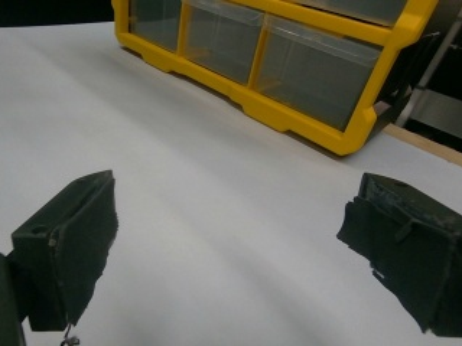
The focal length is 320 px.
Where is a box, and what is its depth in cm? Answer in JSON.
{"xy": [316, 65], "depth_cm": 29.9}
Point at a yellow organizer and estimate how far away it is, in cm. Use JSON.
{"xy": [296, 59], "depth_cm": 31.1}
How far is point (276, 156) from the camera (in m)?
0.301
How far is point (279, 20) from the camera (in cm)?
30.3
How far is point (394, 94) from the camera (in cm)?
31.6
